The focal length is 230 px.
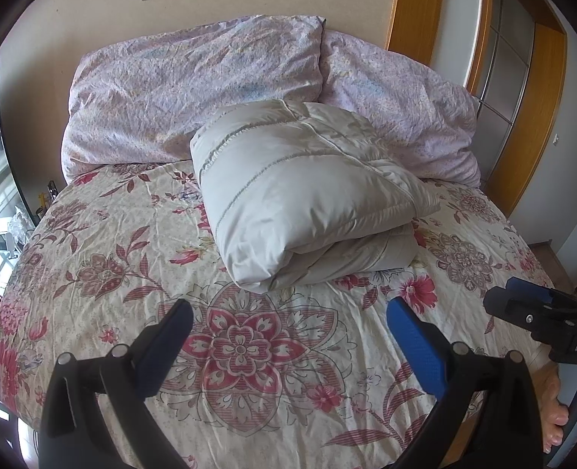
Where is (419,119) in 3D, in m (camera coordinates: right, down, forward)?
(0.311, -0.273, 0.438)

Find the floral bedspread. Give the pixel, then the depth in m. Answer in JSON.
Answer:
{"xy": [102, 262], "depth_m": 0.231}

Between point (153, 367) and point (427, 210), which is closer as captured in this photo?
point (153, 367)

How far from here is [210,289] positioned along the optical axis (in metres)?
0.235

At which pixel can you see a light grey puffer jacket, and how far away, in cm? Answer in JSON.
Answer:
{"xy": [303, 193], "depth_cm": 19.6}

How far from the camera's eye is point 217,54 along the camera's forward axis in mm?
346

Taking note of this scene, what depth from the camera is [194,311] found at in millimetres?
213

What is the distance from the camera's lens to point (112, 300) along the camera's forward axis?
19.9cm

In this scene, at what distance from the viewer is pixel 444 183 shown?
0.527 metres

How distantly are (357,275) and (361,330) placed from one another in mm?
73

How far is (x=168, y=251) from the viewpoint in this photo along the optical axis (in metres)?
0.262

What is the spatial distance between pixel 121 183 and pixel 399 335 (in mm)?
475

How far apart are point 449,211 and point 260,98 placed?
0.464 meters

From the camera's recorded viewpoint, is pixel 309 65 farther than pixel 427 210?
Yes

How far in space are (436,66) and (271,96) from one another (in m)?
0.578

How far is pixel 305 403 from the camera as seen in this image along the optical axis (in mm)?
160

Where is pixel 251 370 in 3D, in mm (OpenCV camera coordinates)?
(-33, 119, 178)

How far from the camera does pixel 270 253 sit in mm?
186

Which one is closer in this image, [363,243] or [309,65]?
[363,243]
